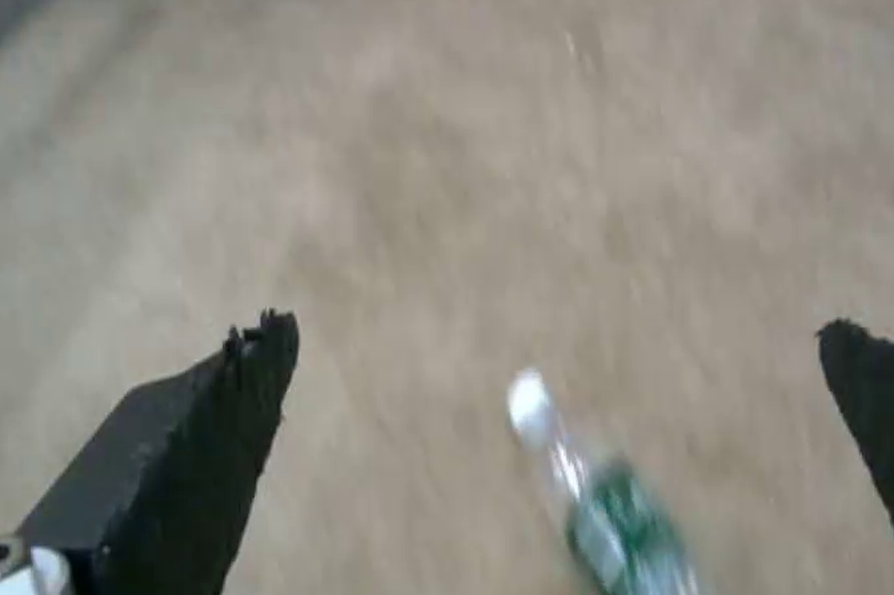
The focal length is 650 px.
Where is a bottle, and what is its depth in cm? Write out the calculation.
Pixel: (624, 539)
Endpoints: (567, 538), (646, 489)
Size in pixels = sqrt((646 - 567)^2 + (538 - 489)^2) = 93 px
True size: about 5.4 cm
Depth = focal length * true size / size in pixels = 650 * 5.4 / 93 = 37.7 cm
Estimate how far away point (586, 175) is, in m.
0.638
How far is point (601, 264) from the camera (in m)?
0.579
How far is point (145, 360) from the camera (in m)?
0.545
